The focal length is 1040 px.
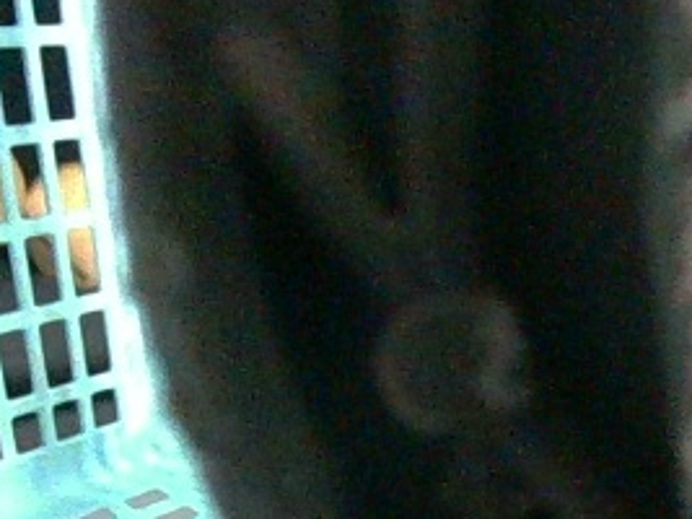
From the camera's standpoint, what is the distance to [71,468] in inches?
12.97

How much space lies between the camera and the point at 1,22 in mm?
310

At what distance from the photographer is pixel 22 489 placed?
0.319 meters

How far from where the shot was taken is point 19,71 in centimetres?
31.2
